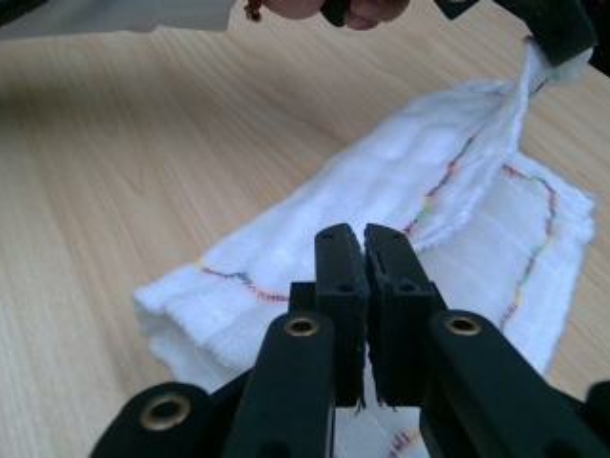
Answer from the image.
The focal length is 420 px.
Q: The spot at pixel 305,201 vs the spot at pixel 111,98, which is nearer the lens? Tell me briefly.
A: The spot at pixel 305,201 is closer to the camera.
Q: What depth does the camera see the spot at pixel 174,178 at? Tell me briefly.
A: Looks like 23.9 cm.
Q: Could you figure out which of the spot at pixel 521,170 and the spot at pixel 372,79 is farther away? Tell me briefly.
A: It's the spot at pixel 372,79.
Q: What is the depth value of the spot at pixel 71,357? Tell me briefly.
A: I'd say 17.2 cm.
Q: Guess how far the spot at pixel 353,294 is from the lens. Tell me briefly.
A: 7.6 cm from the camera.
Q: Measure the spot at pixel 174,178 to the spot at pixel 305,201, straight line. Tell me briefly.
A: roughly 7.6 cm
